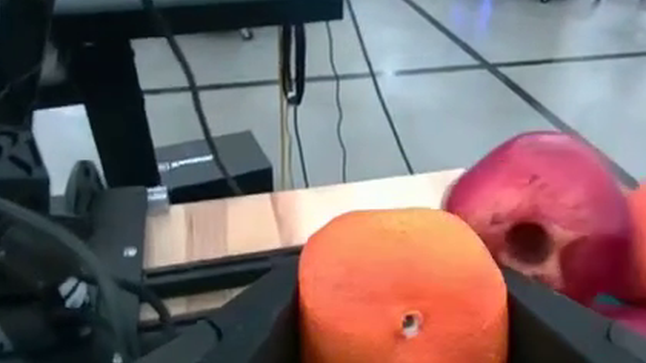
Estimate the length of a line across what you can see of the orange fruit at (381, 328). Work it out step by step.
Physical span ≈ 3.3 cm
Endpoints: (302, 332), (508, 322)
Span in pixels = √((508 - 302)² + (332 - 322)²) = 206 px
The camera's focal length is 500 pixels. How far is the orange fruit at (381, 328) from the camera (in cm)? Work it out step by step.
Distance = focal length × physical span / span in pixels = 500 × 3.3 / 206 = 8.0 cm
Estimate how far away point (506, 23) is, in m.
3.675
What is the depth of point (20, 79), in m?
0.278
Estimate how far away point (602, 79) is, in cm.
293.2
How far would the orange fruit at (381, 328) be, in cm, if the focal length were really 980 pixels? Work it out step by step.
Distance = focal length × physical span / span in pixels = 980 × 3.3 / 206 = 15.7 cm
